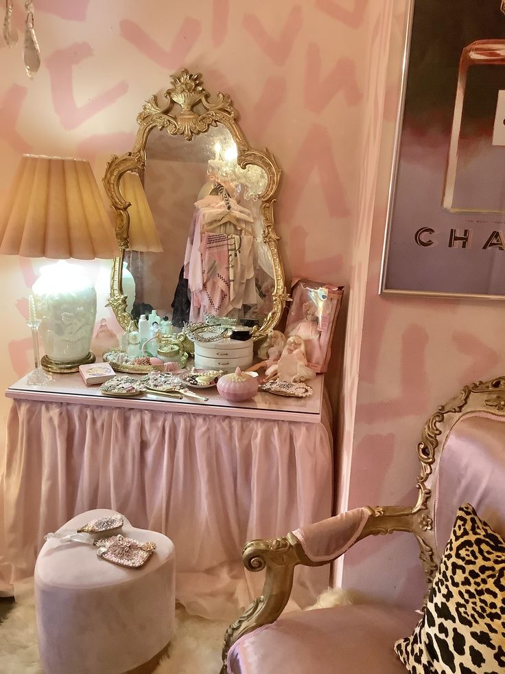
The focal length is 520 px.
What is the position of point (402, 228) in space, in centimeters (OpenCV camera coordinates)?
(35, -25, 119)

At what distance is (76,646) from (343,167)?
5.66 feet

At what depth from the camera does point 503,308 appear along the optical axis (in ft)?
4.05

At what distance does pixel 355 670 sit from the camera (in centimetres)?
103

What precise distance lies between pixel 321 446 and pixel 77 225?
3.55ft

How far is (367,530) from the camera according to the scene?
1.21 metres

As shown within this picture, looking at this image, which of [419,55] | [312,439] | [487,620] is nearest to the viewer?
[487,620]

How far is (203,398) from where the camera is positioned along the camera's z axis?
1654 mm

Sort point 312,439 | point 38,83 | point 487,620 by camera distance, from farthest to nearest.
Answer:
1. point 38,83
2. point 312,439
3. point 487,620

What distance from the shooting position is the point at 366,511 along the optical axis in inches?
48.0

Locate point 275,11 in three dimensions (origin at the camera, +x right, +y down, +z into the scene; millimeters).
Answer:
(79, -1124, 1783)

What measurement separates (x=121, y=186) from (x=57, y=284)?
466 millimetres

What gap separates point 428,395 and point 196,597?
1.06 m

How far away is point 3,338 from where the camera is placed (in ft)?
7.12

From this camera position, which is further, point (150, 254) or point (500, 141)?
point (150, 254)

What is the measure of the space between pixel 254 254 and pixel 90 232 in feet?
1.98

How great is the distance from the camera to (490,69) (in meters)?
1.09

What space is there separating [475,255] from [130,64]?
1434 millimetres

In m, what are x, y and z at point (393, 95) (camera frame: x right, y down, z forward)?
(0.31, -0.53, 1.14)

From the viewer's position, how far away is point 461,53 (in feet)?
3.58

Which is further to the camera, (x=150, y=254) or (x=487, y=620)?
(x=150, y=254)

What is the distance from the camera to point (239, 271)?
6.44ft

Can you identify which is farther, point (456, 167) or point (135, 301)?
point (135, 301)
